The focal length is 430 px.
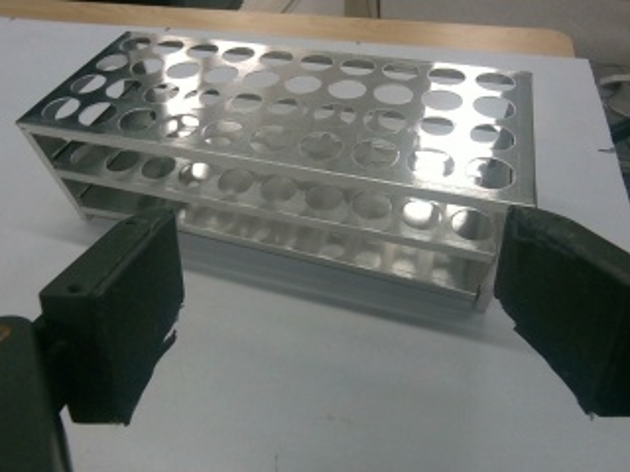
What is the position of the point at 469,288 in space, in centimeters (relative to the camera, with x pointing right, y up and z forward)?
(7.4, -2.5, 20.5)

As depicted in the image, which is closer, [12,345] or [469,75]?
[12,345]

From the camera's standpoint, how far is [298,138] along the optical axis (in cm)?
18.8

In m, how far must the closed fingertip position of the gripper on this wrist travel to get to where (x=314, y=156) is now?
0.079

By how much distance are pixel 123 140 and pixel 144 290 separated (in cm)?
14.3

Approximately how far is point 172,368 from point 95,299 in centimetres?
14.9

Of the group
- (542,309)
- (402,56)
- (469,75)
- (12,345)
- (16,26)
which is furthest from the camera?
(16,26)

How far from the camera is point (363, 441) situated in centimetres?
17.6

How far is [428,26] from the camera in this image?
1.509ft

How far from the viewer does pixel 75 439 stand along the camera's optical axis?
180 millimetres

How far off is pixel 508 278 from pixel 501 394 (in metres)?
0.117

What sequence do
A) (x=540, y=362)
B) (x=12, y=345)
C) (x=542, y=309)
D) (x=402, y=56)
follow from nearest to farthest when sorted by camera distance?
(x=12, y=345) → (x=542, y=309) → (x=540, y=362) → (x=402, y=56)

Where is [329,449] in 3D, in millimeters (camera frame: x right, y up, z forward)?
(6, -87, 175)

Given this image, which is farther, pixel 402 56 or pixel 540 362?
pixel 402 56

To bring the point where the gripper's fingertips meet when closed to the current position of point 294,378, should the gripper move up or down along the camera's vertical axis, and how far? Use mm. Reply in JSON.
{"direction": "down", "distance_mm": 59}

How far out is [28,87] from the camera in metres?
0.377

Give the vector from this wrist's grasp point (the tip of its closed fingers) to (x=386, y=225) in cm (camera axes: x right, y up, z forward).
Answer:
(2.4, 1.1, 7.6)

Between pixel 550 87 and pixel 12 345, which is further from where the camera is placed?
pixel 550 87

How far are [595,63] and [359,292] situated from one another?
6.219 feet

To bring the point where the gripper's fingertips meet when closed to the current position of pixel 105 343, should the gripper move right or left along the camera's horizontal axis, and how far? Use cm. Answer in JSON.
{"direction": "left", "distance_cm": 4.0}

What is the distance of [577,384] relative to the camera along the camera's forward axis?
7.7 cm

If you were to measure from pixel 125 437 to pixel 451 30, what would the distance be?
463mm

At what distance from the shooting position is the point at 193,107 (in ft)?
0.684

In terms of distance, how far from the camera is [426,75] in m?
0.218

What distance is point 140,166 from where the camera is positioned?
0.729 feet

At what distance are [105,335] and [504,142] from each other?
175mm

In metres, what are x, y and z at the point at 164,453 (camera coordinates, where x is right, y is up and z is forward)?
(-0.062, -0.090, 0.176)
